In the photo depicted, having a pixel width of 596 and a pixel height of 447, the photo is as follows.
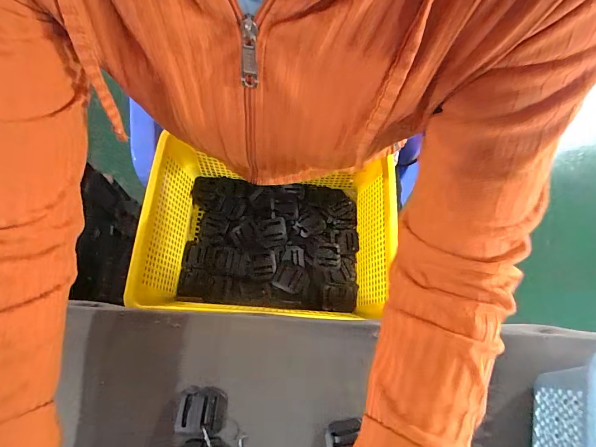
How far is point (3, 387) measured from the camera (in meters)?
0.22

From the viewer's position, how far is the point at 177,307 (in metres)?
0.35

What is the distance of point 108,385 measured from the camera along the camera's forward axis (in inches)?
12.60

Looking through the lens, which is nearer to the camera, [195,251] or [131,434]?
[131,434]

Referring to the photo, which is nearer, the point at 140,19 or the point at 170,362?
the point at 140,19

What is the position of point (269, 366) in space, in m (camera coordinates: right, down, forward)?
(-0.029, 0.144, 0.341)

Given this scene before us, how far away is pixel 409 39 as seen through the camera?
0.18 metres

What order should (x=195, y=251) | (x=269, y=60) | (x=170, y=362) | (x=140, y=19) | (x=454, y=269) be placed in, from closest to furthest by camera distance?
(x=140, y=19) → (x=269, y=60) → (x=454, y=269) → (x=170, y=362) → (x=195, y=251)

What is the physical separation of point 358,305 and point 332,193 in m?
0.17

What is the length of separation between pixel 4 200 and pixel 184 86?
13.3cm

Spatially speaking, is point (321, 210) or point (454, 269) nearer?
point (454, 269)

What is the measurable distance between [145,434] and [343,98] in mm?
327

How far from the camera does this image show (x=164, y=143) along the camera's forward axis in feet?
1.41

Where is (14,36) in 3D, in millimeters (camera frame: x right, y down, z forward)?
(-146, -96, 175)

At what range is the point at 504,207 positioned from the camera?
0.21 meters

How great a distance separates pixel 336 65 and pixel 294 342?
0.26 m

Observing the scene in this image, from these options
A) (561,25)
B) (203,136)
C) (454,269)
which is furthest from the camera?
(203,136)

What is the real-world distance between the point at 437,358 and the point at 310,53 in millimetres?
207

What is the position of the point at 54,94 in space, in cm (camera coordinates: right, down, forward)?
(-14.8, -7.8, 20.6)

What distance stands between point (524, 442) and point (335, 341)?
0.20 m

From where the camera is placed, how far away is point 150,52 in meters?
0.20

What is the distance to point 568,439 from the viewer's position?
260 mm

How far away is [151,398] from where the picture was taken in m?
0.31
